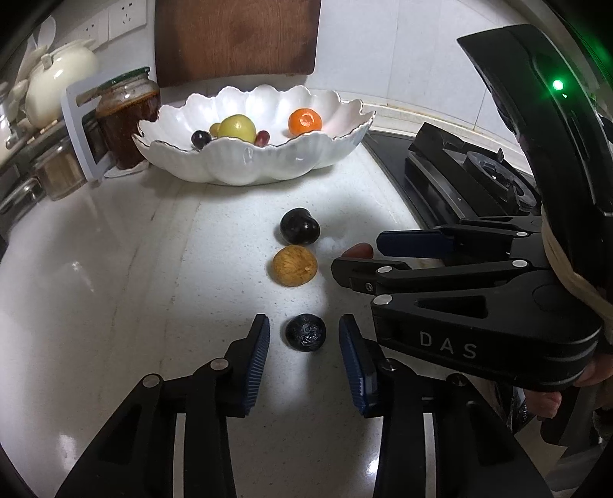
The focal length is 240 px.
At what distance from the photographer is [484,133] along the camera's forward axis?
39.9cm

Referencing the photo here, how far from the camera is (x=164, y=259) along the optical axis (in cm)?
16.3

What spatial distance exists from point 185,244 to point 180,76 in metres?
0.321

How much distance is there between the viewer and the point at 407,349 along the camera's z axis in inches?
2.71

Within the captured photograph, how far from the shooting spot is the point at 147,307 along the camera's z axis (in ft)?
0.445

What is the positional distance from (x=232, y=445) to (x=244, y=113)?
1.364ft

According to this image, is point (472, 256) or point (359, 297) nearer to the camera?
point (472, 256)

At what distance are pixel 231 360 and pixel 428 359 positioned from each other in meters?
0.067

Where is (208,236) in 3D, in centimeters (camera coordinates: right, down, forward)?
(-7.7, -1.9, 18.1)

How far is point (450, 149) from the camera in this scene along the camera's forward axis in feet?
0.844

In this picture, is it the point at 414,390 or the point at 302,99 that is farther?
the point at 302,99

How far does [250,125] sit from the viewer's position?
0.242m

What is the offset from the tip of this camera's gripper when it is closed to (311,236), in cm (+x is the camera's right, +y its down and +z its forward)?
(0.6, -5.1, 3.6)

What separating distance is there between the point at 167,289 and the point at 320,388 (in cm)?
12.0

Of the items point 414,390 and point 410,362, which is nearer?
point 414,390

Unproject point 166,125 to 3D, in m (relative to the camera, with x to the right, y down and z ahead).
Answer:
(-0.186, -0.182, 0.240)

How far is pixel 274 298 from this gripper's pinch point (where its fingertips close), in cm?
2.7

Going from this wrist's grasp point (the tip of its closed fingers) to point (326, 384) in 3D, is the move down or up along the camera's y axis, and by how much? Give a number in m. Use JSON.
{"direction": "down", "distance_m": 0.033}

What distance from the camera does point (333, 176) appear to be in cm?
24.8

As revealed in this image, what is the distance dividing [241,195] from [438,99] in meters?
0.462

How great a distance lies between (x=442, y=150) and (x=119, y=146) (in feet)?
1.378

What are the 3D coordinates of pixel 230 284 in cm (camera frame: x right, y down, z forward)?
(-4.9, 1.6, 15.3)

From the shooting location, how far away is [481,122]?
377mm

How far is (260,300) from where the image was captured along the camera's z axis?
14.7cm

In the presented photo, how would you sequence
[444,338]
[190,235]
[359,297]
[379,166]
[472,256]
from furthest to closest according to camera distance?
[379,166]
[190,235]
[359,297]
[472,256]
[444,338]

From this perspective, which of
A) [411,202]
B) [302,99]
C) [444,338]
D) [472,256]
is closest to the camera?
[444,338]

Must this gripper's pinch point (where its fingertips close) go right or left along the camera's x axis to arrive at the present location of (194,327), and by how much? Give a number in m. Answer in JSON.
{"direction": "left", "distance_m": 0.067}
